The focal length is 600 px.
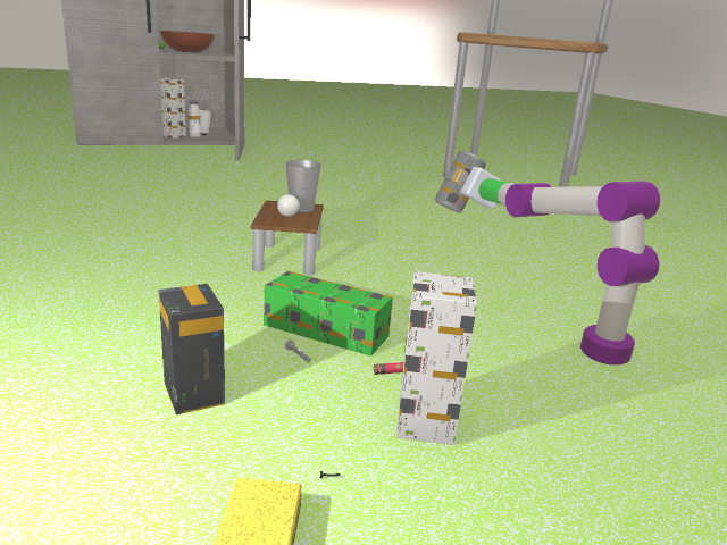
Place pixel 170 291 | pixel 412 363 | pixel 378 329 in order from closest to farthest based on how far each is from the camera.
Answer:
pixel 412 363, pixel 170 291, pixel 378 329

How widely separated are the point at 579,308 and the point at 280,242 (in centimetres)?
63.5

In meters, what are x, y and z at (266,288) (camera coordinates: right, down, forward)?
(-0.151, 0.026, 0.926)

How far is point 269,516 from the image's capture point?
1.810ft

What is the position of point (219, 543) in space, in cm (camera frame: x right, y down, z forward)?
(-12.5, 23.6, 51.9)

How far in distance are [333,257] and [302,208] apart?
4.89 inches

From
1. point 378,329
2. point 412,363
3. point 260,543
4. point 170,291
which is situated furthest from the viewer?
point 378,329

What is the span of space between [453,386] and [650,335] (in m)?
0.519

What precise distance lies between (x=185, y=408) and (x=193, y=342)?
9.0 cm

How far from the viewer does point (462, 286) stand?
2.219ft

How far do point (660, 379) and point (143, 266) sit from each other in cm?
91.1

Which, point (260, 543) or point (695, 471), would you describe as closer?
point (260, 543)

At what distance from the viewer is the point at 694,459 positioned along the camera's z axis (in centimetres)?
71.8

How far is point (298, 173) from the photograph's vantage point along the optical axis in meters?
1.171

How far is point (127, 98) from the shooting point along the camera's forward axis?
6.773ft

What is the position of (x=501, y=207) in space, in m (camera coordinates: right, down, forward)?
(0.400, -0.189, 1.728)

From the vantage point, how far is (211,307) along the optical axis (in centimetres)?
69.7

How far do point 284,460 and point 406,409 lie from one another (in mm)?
150

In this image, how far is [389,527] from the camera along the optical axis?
585 millimetres

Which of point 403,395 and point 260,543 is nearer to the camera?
point 260,543

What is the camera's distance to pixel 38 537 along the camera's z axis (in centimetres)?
54.3

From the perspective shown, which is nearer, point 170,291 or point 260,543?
point 260,543

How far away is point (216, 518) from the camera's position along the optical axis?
579 millimetres
